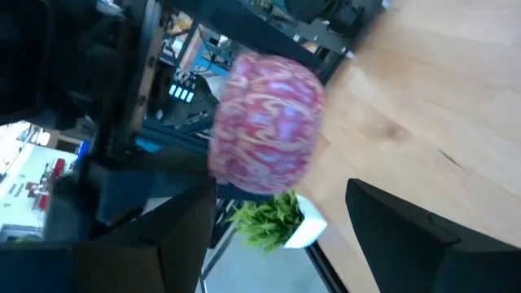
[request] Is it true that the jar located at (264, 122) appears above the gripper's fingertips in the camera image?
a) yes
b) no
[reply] a)
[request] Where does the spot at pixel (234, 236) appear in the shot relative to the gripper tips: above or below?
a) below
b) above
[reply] a)
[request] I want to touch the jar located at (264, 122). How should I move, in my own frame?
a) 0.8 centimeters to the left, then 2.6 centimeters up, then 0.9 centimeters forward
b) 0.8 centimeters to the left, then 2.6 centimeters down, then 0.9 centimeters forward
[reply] a)
